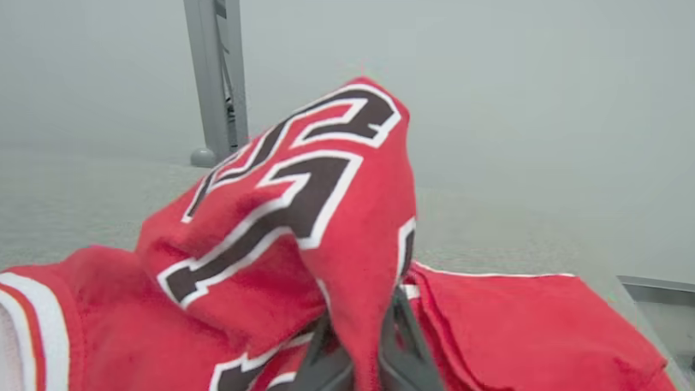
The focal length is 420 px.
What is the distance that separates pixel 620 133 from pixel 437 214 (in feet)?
1.444

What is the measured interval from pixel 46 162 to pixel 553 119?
2.068 feet

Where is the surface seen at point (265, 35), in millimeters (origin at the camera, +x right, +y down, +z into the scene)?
(-110, -213, 610)

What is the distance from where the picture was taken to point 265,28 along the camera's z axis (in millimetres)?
607

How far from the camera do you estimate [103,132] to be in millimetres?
680

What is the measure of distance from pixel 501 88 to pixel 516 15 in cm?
9.2

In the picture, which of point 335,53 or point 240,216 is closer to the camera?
point 240,216

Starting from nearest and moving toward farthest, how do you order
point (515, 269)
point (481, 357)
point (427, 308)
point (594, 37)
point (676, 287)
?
point (481, 357)
point (427, 308)
point (515, 269)
point (594, 37)
point (676, 287)

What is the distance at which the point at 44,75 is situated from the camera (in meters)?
0.639

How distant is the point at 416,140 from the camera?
2.194 feet

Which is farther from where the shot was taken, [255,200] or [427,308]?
[427,308]

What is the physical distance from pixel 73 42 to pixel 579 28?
68.1 centimetres

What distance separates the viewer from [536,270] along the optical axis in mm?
314

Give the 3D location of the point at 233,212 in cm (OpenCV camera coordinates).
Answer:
(-2.6, 0.4, 9.9)

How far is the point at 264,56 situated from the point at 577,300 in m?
0.520

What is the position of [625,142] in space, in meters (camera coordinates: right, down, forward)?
(0.426, -0.082, 0.649)

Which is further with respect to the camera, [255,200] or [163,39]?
[163,39]

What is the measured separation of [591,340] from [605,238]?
0.620 metres

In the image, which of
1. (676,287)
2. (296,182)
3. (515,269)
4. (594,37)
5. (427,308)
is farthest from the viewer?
(676,287)

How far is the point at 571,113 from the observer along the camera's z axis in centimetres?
63.3

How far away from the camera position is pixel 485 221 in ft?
1.232

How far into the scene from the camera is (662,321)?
779 mm

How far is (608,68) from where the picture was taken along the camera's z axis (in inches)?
23.54
